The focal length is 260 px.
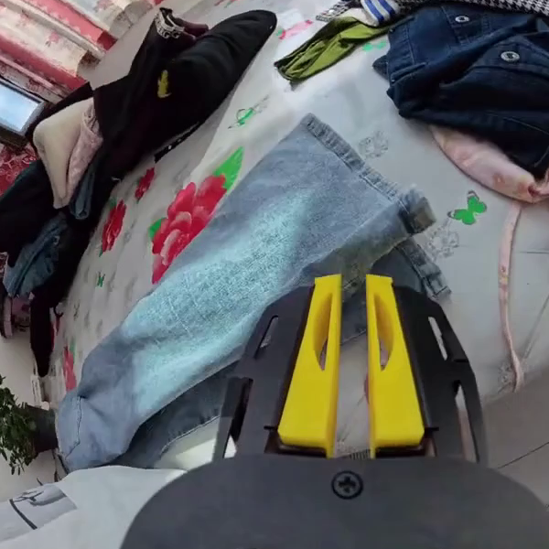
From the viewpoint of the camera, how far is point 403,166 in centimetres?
23.6

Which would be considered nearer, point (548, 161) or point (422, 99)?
point (548, 161)

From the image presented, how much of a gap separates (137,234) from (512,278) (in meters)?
0.629

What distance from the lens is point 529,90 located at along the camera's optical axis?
0.119 m

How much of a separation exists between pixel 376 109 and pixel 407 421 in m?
0.342

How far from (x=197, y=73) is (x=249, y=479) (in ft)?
1.798

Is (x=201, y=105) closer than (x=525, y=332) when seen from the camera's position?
No

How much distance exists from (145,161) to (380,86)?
0.576 m

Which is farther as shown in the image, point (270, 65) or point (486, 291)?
point (270, 65)

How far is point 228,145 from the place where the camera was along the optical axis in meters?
0.411

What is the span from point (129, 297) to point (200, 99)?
0.409m

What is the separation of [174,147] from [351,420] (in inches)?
23.95

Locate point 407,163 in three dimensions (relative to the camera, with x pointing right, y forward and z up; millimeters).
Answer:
(136, 234, 122)

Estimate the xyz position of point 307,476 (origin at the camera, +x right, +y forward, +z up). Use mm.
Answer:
(5, 44, -43)

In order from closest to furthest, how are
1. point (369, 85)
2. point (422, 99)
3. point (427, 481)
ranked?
point (427, 481)
point (422, 99)
point (369, 85)

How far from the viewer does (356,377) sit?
22.3 cm

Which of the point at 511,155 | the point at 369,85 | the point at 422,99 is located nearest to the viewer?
the point at 511,155

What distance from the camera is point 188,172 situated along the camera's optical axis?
46.0 cm

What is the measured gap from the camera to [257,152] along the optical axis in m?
0.364

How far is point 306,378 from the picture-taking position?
73 millimetres

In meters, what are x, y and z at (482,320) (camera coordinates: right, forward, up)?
(0.174, 0.166, -0.039)

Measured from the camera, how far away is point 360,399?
216mm

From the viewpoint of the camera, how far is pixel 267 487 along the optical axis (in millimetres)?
44
